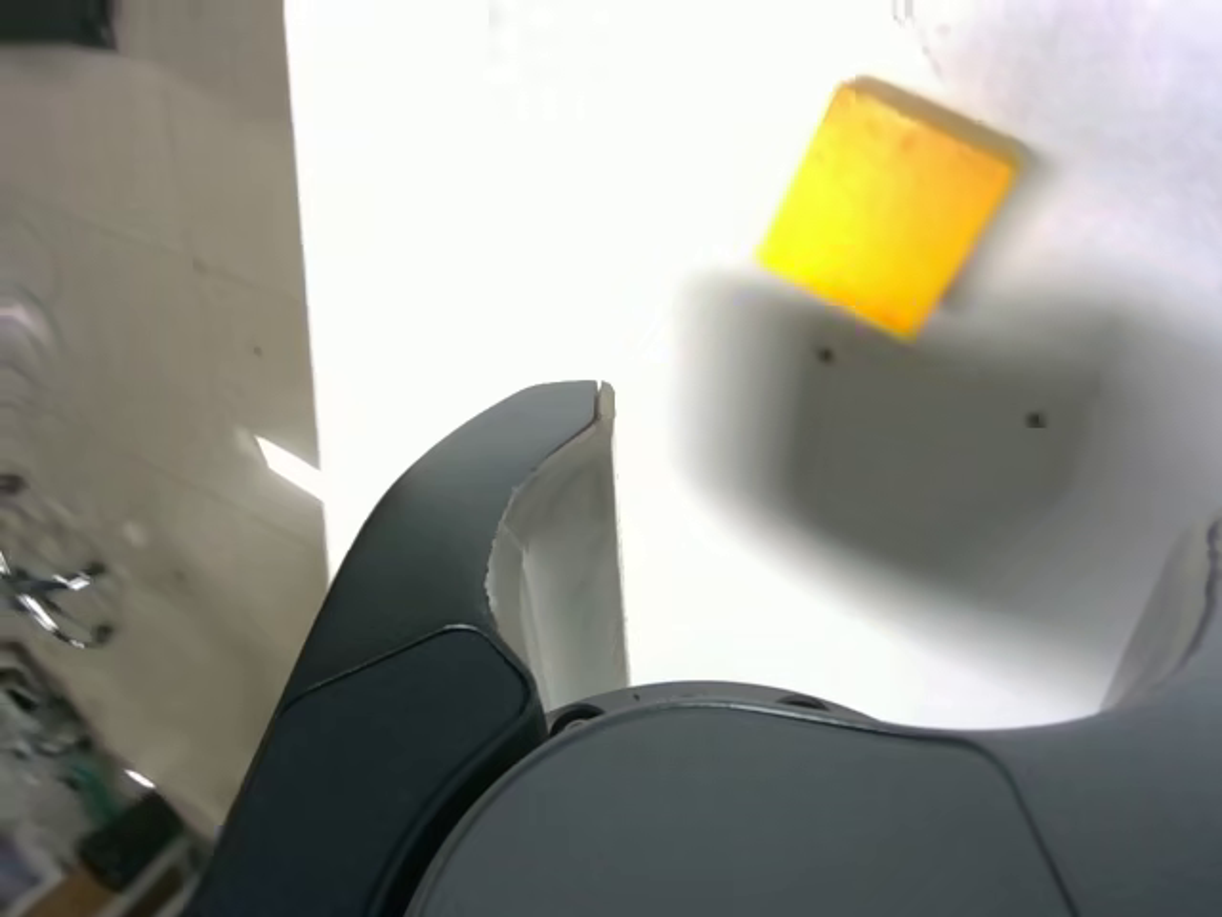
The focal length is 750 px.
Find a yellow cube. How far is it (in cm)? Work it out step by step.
Pixel: (902, 182)
Opposite edges: (803, 163), (973, 246)
Size in the image = √((973 − 803)² + (246 − 163)²) = 189 px
True size ≈ 3.9 cm
Depth = focal length × true size / size in the image = 750 × 3.9 / 189 = 15.5 cm
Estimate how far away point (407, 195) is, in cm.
25.5
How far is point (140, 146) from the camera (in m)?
1.392
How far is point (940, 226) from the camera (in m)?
0.152
